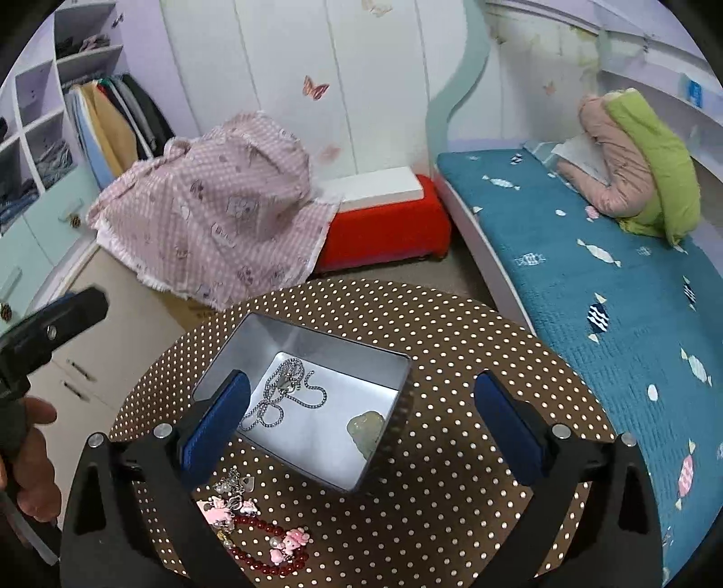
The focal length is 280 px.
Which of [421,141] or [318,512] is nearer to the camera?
[318,512]

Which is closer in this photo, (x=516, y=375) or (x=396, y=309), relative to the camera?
(x=516, y=375)

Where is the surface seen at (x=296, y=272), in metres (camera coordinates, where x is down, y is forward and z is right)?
(-0.084, 1.058, -0.251)

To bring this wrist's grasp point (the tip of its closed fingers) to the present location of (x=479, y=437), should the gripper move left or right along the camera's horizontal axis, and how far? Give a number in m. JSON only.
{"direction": "right", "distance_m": 0.090}

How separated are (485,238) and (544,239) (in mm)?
198

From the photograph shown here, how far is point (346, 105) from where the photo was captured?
1.085 m

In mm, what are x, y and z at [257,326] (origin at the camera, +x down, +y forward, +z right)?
(28, 231, -90)

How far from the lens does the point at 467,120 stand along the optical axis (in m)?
1.118

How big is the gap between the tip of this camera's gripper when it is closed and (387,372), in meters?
0.073

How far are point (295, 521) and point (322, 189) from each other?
1297 millimetres

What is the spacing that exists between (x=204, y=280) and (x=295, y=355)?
684 mm

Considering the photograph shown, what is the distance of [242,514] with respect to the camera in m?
0.158

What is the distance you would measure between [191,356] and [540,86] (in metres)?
1.743

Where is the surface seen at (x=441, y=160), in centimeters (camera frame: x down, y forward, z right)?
(-64.9, 120.1, 38.7)

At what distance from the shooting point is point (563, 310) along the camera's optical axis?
543 millimetres

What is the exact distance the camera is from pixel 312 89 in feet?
3.322

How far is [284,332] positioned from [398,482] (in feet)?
0.497

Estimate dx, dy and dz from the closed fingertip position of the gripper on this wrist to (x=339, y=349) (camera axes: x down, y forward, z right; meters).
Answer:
(0.005, 0.076, -0.017)

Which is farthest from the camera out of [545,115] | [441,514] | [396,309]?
[545,115]

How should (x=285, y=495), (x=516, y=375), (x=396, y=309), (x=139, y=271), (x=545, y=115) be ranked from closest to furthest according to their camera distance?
(x=285, y=495)
(x=516, y=375)
(x=396, y=309)
(x=139, y=271)
(x=545, y=115)

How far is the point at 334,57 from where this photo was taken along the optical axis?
0.903 m

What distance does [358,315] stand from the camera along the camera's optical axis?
0.291 metres

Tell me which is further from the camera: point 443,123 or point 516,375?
point 443,123

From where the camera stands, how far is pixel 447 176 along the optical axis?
3.688ft

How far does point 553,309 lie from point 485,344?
46.9cm

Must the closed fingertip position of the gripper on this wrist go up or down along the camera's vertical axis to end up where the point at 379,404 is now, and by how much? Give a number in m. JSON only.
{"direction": "down", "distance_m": 0.053}

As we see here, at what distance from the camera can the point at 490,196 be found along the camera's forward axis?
0.919 meters
